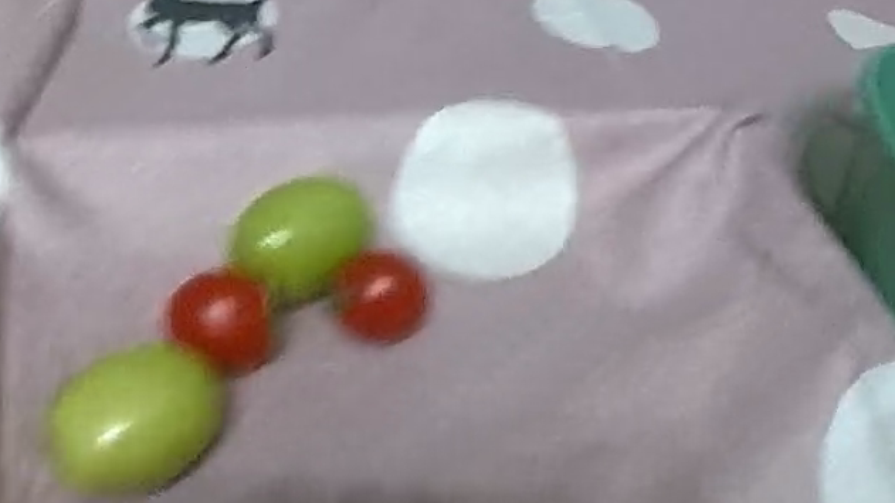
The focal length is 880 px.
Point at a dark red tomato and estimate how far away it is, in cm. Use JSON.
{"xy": [220, 316], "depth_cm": 23.9}
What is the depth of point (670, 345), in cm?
27.1
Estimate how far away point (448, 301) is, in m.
0.284
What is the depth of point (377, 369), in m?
0.260
